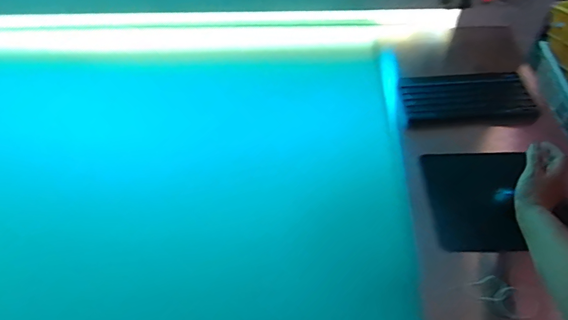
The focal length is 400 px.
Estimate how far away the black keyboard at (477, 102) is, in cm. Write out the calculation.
Endpoints: (402, 102), (530, 96)
Real size ≈ 27.8 cm
Size in pixels = √((530 - 402)² + (102 - 96)²) = 128 px
Depth = focal length · real size / size in pixels = 400 · 27.8 / 128 = 86.9 cm
